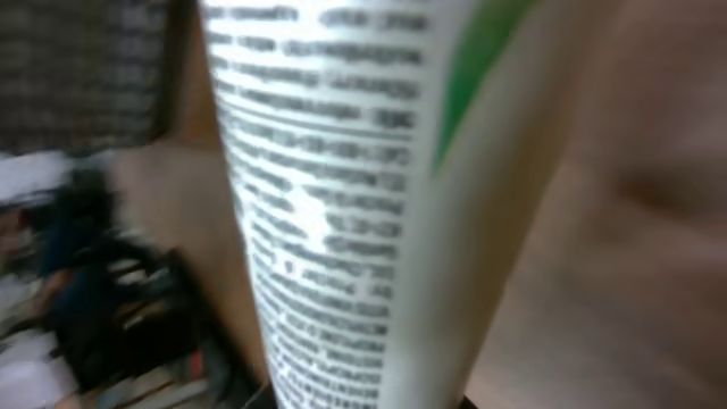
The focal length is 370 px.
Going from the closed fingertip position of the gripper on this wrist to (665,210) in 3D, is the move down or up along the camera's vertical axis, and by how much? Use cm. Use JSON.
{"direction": "up", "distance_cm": 3.1}

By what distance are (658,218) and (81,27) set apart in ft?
1.909

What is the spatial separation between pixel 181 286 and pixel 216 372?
0.430 ft

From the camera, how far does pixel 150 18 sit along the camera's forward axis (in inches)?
18.89

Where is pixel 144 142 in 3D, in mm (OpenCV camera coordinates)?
(-325, -91, 552)

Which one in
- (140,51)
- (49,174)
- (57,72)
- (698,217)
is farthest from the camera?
(49,174)

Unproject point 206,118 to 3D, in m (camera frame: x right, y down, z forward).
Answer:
(-0.216, -0.118, 0.516)

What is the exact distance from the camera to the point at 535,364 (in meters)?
0.220

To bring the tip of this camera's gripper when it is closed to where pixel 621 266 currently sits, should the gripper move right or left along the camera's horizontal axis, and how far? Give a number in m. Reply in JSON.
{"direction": "right", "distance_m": 0.136}

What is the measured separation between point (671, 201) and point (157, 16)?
1.891 feet

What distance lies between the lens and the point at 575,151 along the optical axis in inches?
8.03

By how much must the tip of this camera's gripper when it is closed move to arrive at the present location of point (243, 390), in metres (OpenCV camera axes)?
(-0.138, 0.187, 0.339)

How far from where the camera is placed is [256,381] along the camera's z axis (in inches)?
17.04

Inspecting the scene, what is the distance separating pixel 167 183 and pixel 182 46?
0.222 m

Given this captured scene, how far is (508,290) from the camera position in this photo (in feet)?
0.757

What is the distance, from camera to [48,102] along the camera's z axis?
1.453ft

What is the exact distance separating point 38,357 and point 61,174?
3551 mm

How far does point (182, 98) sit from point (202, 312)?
32.6 centimetres

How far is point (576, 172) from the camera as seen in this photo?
204 mm

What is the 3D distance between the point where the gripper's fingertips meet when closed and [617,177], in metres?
0.172

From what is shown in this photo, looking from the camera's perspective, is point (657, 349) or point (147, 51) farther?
point (147, 51)

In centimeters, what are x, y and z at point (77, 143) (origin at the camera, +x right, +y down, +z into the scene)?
(-37.6, -7.9, 48.5)

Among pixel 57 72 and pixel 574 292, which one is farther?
pixel 57 72

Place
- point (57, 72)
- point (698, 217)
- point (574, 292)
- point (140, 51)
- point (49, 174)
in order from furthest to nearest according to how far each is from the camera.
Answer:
point (49, 174), point (140, 51), point (57, 72), point (574, 292), point (698, 217)

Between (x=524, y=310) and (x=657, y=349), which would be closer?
(x=657, y=349)

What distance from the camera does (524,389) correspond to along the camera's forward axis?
22.5 centimetres

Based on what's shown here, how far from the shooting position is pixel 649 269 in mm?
183
